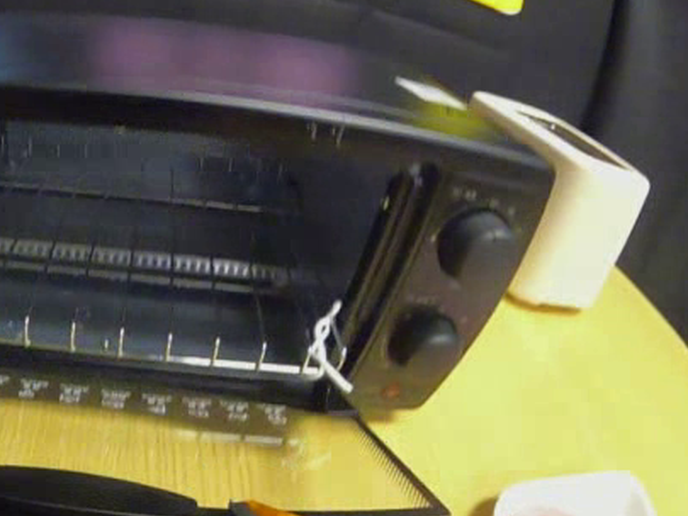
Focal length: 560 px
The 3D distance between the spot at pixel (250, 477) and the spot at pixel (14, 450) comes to 13.0 centimeters.
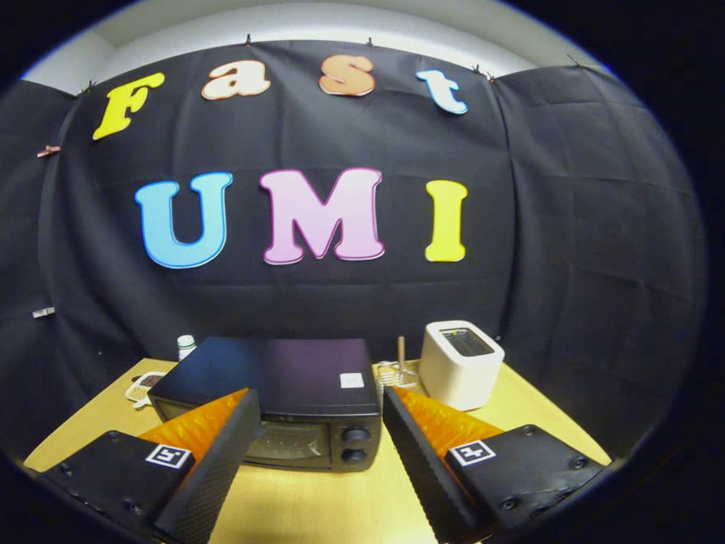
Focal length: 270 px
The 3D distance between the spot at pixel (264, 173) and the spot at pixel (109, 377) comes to 95.7 centimeters.
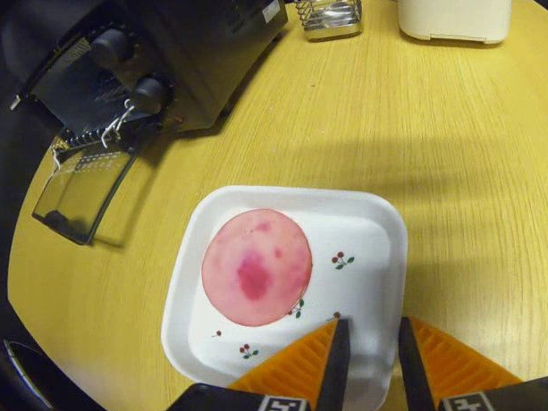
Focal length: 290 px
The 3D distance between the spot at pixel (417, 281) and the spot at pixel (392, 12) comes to 40.3 centimeters.
